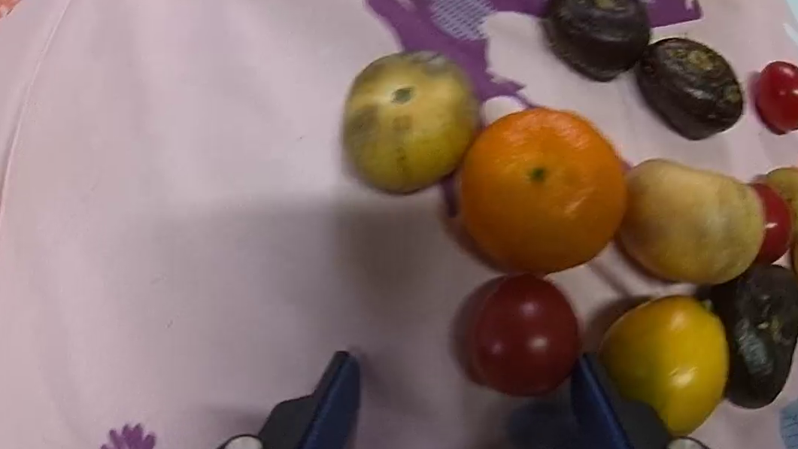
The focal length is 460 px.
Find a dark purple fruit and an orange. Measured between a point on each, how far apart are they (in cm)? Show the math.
Dark purple fruit: pixel (599, 30), depth ~ 14.3 cm
Orange: pixel (540, 176), depth ~ 10.9 cm
Offset in the image plane ~ 6.4 cm
Depth offset = 14.3 - 10.9 = 3.4 cm
Total distance = sqrt(offset in the image plane**2 + depth offset**2) = sqrt(6.4**2 + 3.4**2) = 7.2 cm
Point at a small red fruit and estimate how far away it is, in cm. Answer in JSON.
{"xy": [787, 98], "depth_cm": 15.9}
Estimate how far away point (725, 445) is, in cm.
13.2
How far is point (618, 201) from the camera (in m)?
0.12
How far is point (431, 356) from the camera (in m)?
0.13
